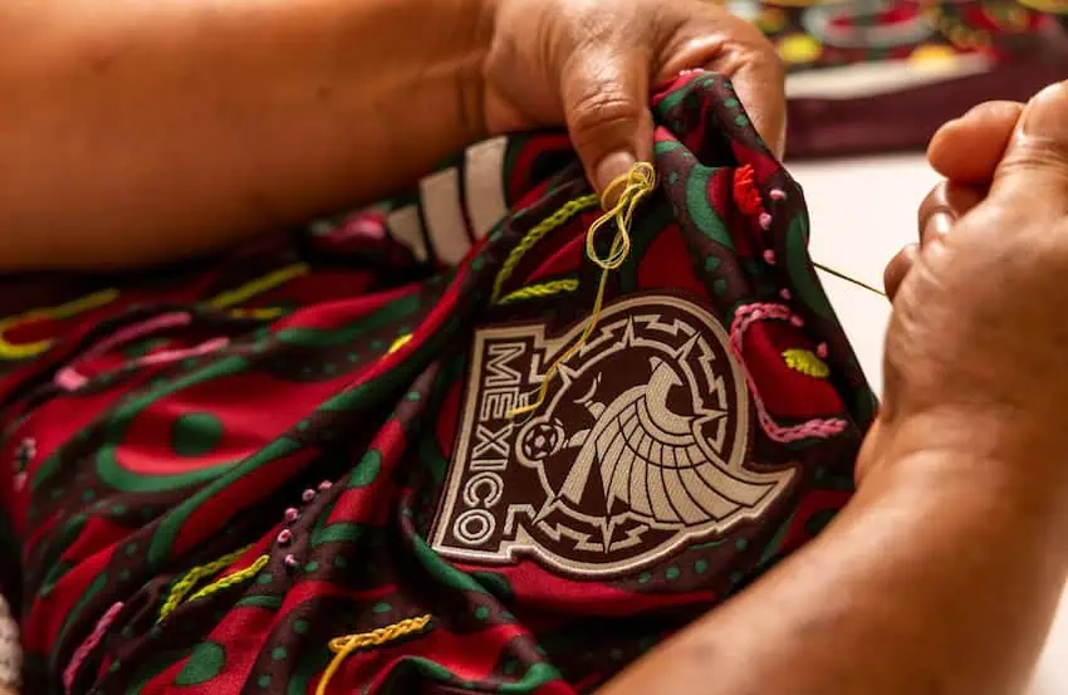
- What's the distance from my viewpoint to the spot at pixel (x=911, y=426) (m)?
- About 0.371m.
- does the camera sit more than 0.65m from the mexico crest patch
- no
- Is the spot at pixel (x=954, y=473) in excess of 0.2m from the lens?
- yes
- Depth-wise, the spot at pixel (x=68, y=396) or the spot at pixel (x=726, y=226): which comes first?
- That's the spot at pixel (x=726, y=226).
